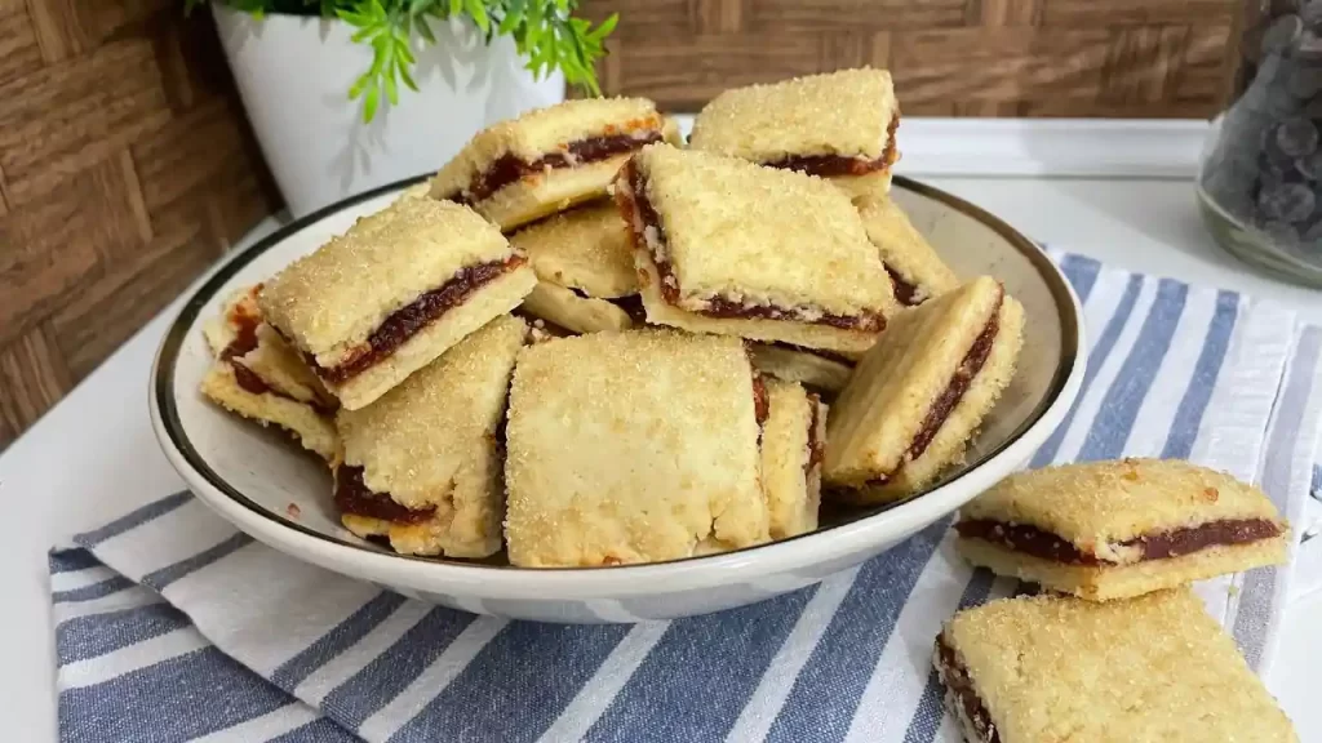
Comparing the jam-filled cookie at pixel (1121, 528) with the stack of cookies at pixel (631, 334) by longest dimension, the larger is the stack of cookies.
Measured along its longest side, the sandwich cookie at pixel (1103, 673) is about 5.9 cm.
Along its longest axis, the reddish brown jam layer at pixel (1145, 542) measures 6.0 cm.
